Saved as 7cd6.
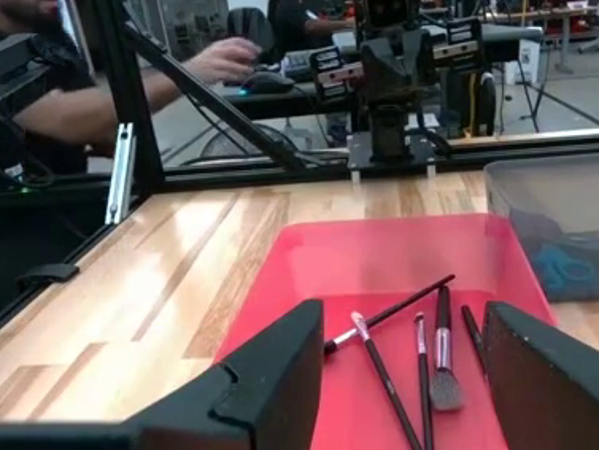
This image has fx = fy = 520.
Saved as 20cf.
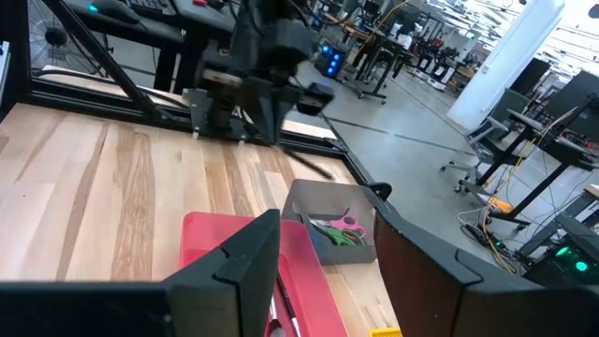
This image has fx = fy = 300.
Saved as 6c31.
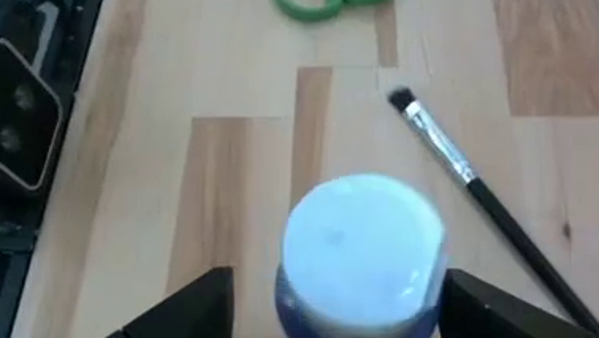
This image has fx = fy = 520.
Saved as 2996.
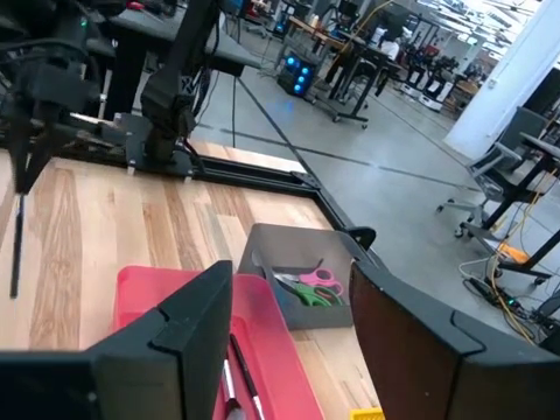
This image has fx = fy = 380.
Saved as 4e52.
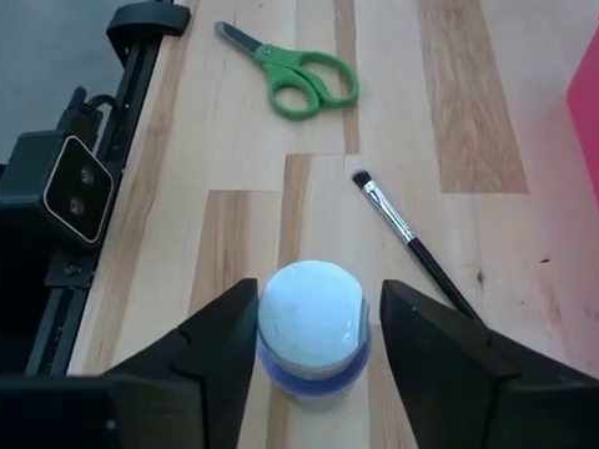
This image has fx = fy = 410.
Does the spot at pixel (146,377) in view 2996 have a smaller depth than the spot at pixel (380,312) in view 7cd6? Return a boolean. True
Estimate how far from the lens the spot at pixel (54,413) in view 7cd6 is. 36.6 cm
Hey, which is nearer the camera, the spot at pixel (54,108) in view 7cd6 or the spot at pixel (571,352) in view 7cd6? The spot at pixel (571,352) in view 7cd6
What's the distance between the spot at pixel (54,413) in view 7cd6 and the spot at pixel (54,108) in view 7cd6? 67.5 cm
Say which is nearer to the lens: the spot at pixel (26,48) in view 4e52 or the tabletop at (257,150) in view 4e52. The tabletop at (257,150) in view 4e52
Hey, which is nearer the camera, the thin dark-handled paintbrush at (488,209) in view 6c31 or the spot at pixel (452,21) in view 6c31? The thin dark-handled paintbrush at (488,209) in view 6c31
